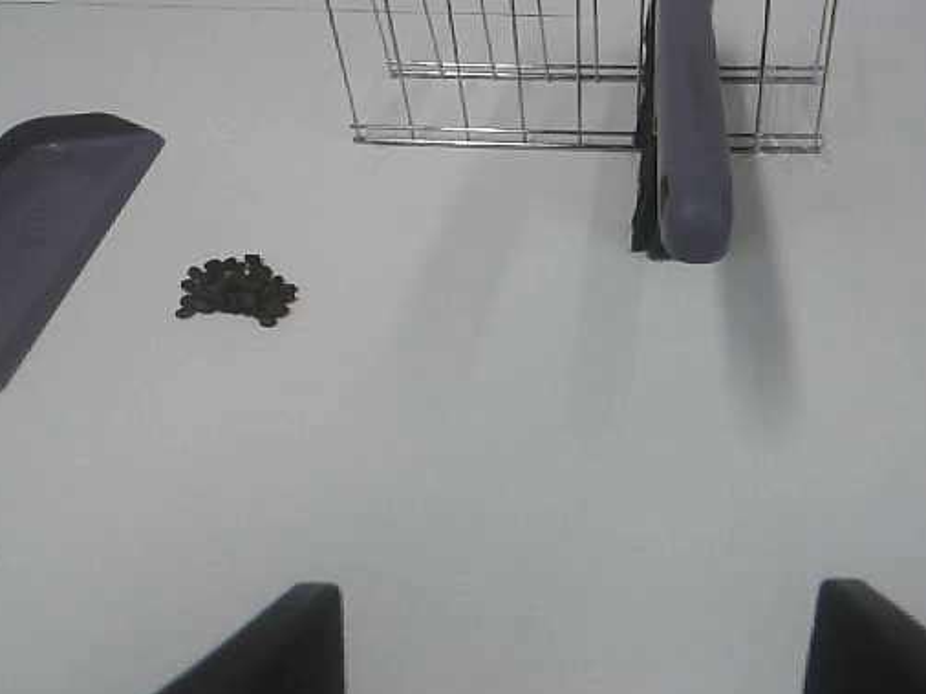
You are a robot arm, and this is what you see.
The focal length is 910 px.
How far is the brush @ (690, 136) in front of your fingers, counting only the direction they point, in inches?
Approximately 10.2 inches.
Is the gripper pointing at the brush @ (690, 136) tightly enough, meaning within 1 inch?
No.
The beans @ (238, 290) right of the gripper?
No.
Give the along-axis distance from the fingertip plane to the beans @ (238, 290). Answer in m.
Approximately 0.403 meters.
